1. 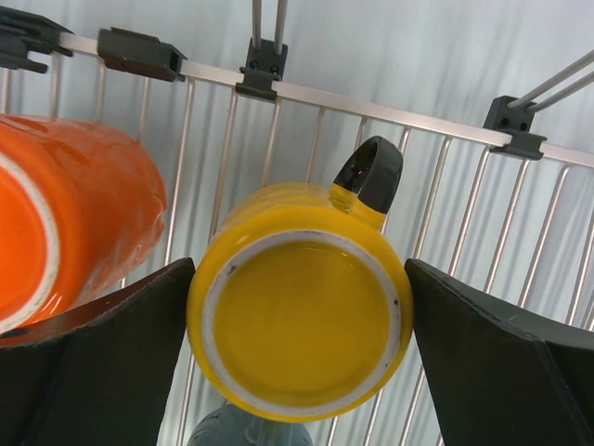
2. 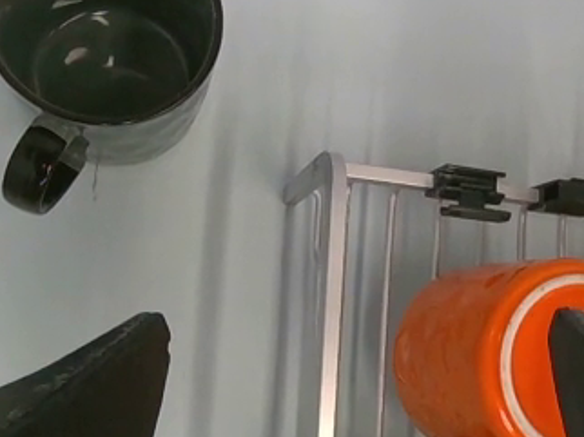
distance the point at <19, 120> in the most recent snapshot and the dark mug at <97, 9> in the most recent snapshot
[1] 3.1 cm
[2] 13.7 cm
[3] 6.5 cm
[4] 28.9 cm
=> 3
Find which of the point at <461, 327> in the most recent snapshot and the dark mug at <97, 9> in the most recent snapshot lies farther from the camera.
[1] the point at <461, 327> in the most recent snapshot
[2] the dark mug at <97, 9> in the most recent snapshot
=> 2
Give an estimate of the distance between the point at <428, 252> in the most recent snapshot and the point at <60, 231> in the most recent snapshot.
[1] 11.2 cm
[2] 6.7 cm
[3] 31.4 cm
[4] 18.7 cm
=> 4
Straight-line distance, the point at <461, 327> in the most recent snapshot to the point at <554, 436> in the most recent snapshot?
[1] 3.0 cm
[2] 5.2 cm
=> 2
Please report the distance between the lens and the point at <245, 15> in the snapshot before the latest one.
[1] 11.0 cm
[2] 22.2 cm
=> 2
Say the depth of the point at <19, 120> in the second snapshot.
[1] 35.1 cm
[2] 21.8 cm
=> 1
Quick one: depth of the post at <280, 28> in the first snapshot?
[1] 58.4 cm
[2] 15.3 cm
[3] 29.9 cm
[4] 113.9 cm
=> 2
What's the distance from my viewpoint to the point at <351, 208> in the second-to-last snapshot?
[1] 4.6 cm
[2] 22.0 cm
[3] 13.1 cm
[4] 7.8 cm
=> 3
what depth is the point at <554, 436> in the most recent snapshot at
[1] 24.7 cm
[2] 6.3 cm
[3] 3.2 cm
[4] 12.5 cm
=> 1
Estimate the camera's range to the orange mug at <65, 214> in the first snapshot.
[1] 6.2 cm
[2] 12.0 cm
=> 2
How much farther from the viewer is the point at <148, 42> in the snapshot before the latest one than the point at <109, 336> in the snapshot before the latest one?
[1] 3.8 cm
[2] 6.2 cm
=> 2
